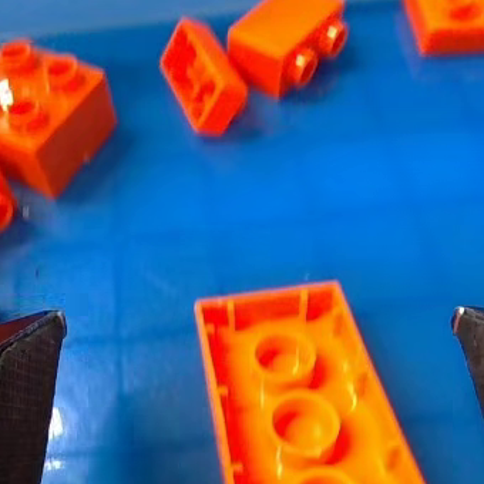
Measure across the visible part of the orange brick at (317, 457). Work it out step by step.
Real size: about 3.2 cm
Endpoints: (224, 472), (406, 443)
Apparent size = sqrt((406 - 224)^2 + (472 - 443)^2) = 184 px
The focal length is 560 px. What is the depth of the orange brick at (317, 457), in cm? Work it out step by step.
Distance = focal length * real size / apparent size = 560 * 3.2 / 184 = 9.7 cm
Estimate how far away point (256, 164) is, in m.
0.154
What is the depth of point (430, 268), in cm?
13.3
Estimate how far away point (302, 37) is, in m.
0.161
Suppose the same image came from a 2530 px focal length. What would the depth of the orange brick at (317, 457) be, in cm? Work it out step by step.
Distance = focal length * real size / apparent size = 2530 * 3.2 / 184 = 44.0 cm
